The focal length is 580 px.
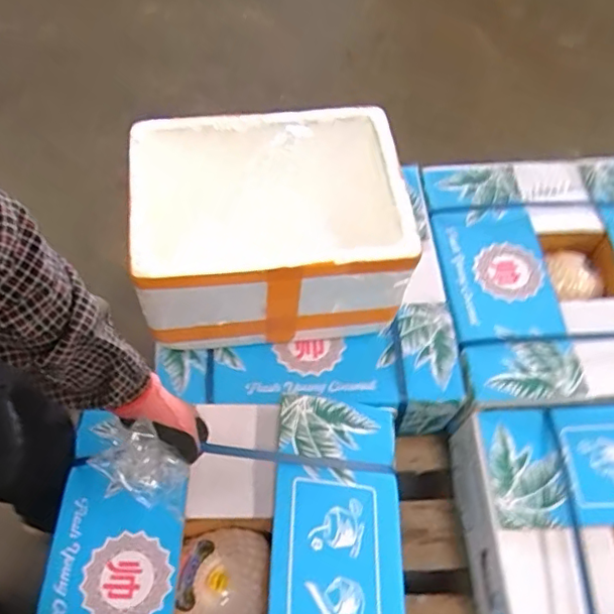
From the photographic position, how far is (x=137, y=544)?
664 mm

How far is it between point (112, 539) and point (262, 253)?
384 mm

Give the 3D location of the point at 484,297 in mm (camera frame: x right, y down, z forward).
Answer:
(270, -12, 911)

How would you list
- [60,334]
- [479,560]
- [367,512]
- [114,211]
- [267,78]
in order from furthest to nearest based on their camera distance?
[267,78] > [114,211] > [479,560] > [367,512] > [60,334]

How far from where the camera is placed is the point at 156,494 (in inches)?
23.83

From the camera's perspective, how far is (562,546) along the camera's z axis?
741 millimetres

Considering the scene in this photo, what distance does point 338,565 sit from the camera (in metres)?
0.661

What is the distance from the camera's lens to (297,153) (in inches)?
30.78

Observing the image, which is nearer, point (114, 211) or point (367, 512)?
point (367, 512)

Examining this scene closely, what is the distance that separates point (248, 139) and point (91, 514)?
0.519 metres

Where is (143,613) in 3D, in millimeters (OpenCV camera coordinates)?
(-181, 340, 619)

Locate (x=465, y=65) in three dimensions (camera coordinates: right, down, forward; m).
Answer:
(0.398, -0.610, 1.551)

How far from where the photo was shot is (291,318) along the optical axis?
0.792m

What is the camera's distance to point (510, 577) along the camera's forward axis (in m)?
0.722

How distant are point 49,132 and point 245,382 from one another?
939 mm

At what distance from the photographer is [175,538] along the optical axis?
2.174 feet

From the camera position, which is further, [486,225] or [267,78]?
[267,78]

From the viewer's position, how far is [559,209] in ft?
3.281

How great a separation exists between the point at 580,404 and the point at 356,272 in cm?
39.4

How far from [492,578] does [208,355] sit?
484 mm

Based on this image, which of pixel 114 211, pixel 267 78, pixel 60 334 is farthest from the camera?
pixel 267 78

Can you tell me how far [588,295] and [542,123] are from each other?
78.0 centimetres

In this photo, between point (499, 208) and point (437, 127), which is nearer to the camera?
point (499, 208)
